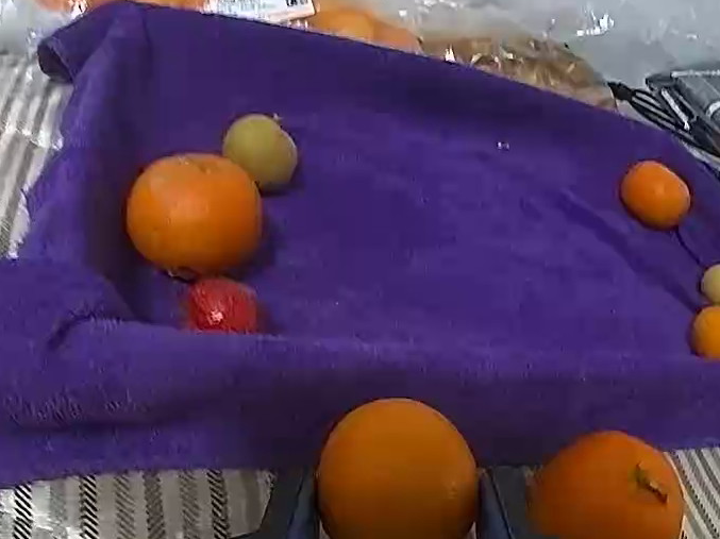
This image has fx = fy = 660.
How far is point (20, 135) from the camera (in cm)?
22.0
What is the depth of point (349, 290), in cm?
21.2
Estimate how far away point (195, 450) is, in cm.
14.5
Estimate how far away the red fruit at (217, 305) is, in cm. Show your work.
Actual span ≈ 1.8 cm
Edges: (186, 305), (257, 305)
Span in pixels = 257 - 186 = 71 px
Distance = focal length × actual span / span in pixels = 660 × 1.8 / 71 = 16.7 cm
